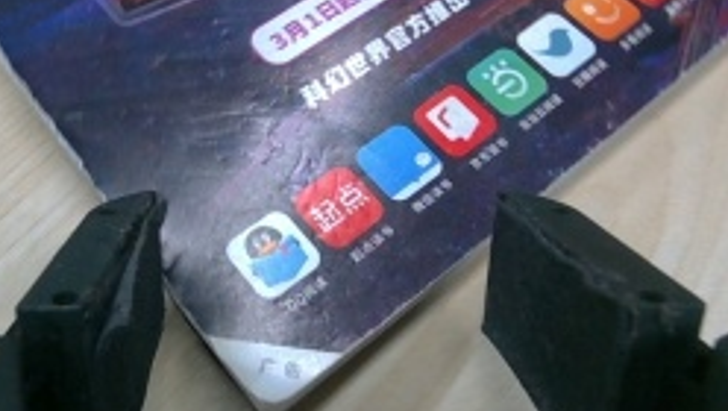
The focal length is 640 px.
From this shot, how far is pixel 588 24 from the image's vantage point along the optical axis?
140 mm

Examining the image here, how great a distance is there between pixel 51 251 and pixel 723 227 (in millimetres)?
128

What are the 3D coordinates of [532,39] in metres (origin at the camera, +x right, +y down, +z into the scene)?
(0.034, -0.034, 0.136)

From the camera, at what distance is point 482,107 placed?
128 mm

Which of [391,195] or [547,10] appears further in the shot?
[547,10]

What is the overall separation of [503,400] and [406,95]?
56 millimetres

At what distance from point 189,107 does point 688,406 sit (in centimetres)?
8.0

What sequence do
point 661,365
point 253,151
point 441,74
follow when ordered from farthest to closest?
point 441,74 > point 253,151 > point 661,365

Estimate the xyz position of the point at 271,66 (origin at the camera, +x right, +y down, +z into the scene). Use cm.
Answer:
(-1.7, -2.5, 11.1)

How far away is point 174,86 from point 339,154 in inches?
1.22

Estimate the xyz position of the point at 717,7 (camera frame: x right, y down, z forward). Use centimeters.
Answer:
(7.6, -4.3, 14.8)

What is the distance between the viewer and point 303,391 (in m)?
0.104

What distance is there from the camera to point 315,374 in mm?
105

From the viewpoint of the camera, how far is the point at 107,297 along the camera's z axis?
67mm

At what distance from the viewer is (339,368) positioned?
11.1 centimetres

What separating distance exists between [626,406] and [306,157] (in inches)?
2.22

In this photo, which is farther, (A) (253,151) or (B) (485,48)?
(B) (485,48)

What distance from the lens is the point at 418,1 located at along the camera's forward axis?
0.135 metres

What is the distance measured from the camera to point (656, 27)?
5.62 inches

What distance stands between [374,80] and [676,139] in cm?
6.6

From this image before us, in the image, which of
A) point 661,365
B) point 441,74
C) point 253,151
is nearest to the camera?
point 661,365

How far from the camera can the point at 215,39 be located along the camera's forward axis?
0.372ft
